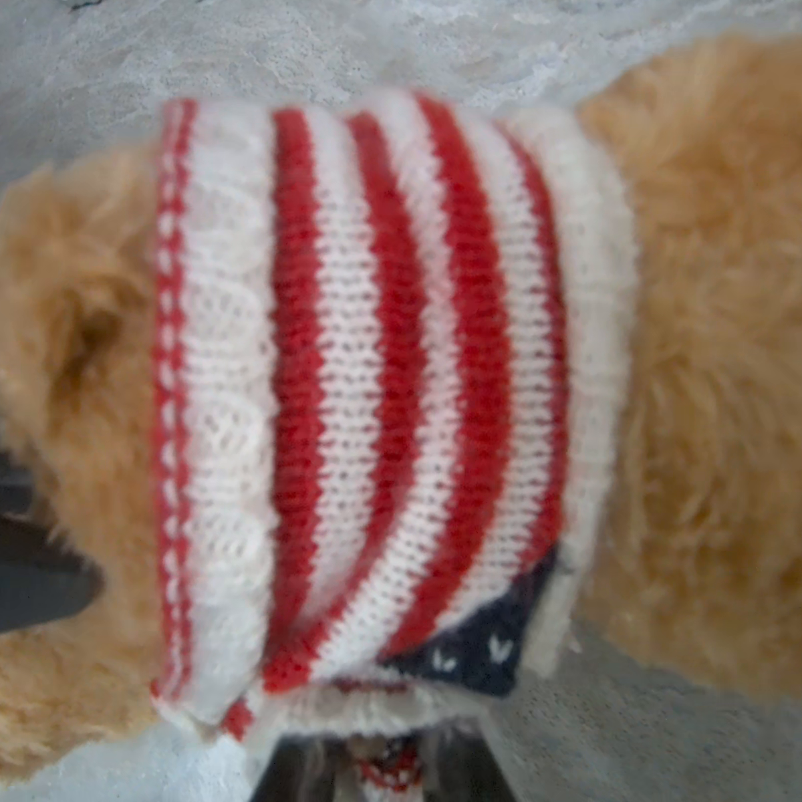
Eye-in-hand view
Input: To pick up the striped red-and-white knit sweater at 397,252, how wide is it across? Tell me briefly.
Output: The striped red-and-white knit sweater at 397,252 has a width of 0.06 m.
Input: What is the distance between the camera and the fluffy teddy bear at 700,305? Tell me briefly.
Output: In this image, the depth of the fluffy teddy bear at 700,305 is roughly 0.06 m.
